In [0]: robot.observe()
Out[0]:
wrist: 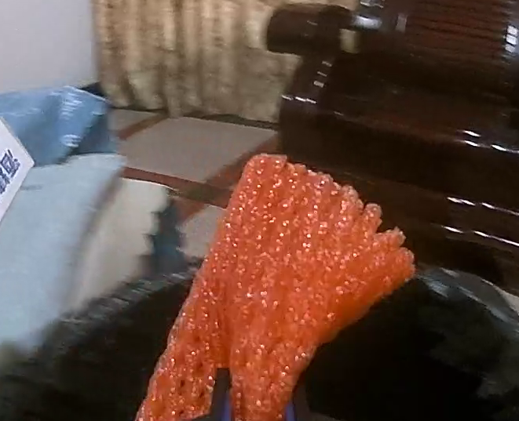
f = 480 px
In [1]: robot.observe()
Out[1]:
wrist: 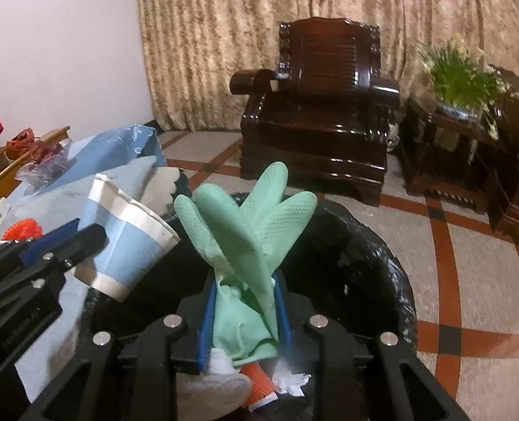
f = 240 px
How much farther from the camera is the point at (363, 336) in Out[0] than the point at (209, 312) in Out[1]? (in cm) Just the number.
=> 24.6
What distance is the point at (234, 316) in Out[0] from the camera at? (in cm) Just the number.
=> 11.7
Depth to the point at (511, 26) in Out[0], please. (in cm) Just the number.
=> 135.1
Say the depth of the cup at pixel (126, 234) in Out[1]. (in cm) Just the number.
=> 14.9
